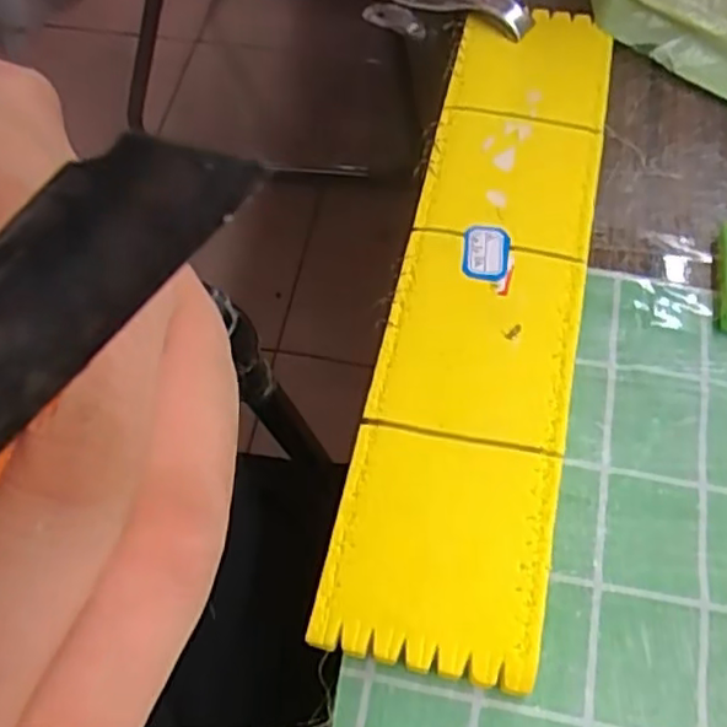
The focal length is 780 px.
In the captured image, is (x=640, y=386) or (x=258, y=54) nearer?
(x=640, y=386)

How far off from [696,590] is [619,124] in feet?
0.78

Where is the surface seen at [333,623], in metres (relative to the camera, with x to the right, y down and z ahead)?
(-0.011, 0.092, 0.279)

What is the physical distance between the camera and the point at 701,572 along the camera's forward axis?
29.2 centimetres

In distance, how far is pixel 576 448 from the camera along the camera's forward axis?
31.8 cm

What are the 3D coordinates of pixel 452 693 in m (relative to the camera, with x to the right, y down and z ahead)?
(0.031, 0.116, 0.277)

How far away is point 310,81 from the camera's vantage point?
154.6cm

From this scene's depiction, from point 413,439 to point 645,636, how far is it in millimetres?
111

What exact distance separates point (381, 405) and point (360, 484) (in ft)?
0.11

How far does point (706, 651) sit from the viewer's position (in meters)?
0.28

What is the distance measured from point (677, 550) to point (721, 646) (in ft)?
0.12

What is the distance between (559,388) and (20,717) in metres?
0.27

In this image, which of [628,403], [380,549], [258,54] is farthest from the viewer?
[258,54]

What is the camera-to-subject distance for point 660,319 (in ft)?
1.14

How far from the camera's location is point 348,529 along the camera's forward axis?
293mm

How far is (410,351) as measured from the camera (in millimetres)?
331

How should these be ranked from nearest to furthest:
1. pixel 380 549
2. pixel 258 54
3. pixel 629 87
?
1. pixel 380 549
2. pixel 629 87
3. pixel 258 54

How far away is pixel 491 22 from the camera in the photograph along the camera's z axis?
428mm

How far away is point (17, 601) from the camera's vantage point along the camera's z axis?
72 millimetres

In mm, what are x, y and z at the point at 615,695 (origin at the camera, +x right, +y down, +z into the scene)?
(88, 116, 274)

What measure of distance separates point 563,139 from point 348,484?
20.5 centimetres

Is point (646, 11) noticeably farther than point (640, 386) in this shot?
Yes

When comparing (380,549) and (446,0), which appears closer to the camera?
(380,549)
